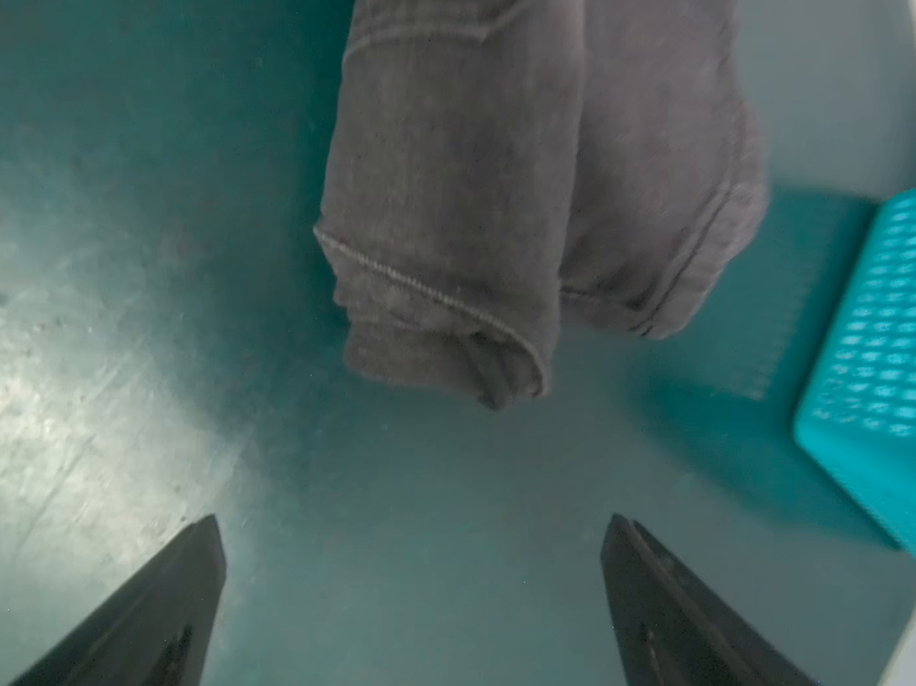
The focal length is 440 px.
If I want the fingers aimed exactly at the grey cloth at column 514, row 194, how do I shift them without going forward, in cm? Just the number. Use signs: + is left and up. -3.2, 5.8
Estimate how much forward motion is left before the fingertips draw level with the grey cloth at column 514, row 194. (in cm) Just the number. 6.0
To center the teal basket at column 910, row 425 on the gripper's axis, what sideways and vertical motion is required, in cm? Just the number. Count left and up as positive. -29.6, -8.6
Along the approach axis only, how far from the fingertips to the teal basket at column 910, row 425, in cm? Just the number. 13.9
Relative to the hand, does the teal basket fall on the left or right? right
